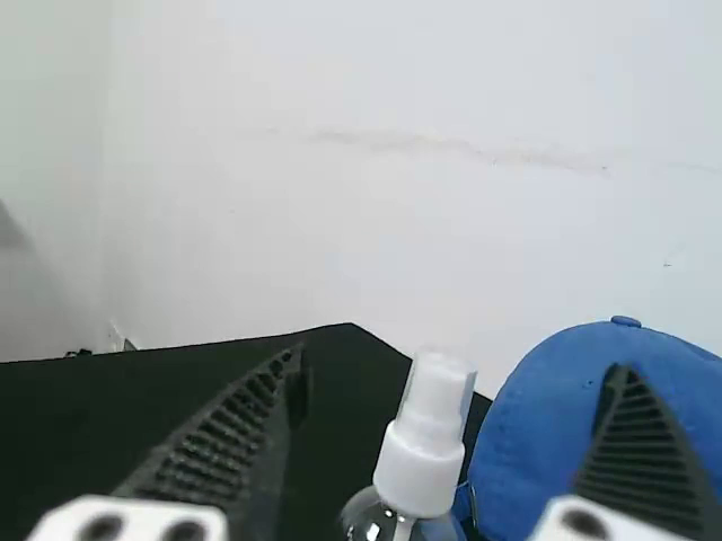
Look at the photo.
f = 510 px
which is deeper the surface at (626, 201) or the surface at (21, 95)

The surface at (21, 95).

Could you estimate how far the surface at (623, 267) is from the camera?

About 450 millimeters.

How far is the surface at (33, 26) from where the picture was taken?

About 1236 millimeters.

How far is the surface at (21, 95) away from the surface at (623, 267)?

About 1431 millimeters.

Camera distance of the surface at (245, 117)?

About 829 millimeters.

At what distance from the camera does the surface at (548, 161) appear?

About 491 millimeters.

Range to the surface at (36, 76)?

About 1282 millimeters.

